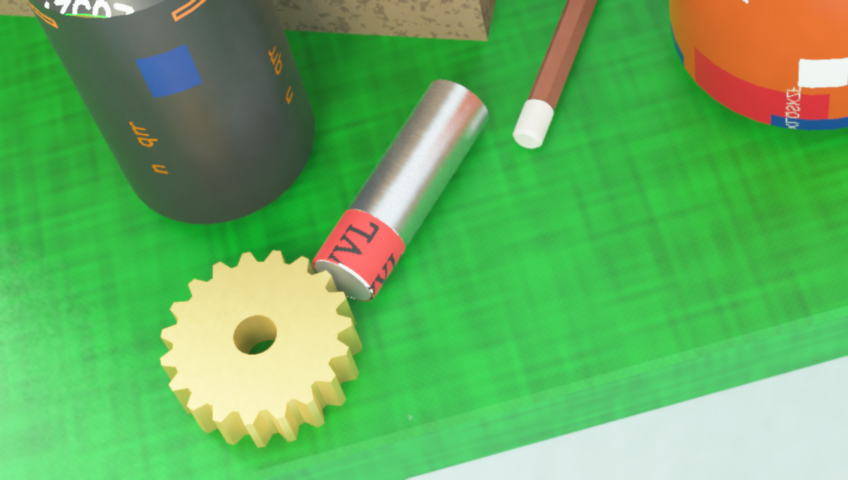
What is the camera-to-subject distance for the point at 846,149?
1.661 ft

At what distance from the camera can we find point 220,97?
0.474m

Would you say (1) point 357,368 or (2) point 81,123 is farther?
(2) point 81,123

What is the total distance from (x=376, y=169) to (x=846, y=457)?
2.266ft

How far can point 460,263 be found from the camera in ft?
1.663

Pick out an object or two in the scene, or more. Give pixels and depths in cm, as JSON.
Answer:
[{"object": "battery", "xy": [401, 189], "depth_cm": 50.0}]

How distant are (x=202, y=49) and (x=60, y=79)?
12.8cm

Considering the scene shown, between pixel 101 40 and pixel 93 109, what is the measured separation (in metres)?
0.044

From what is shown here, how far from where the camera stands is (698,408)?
114.6cm

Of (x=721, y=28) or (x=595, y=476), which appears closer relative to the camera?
(x=721, y=28)

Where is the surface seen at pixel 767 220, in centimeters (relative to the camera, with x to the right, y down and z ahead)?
(10.1, -0.6, 49.8)

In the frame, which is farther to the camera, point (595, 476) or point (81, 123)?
point (595, 476)

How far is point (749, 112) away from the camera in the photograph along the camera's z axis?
1.666 feet

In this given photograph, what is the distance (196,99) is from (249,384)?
81 millimetres

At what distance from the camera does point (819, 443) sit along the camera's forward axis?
1120 mm

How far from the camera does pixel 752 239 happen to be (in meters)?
0.496

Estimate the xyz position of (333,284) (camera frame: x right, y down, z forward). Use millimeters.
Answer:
(-26, 13, 497)

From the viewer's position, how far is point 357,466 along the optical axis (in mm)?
490
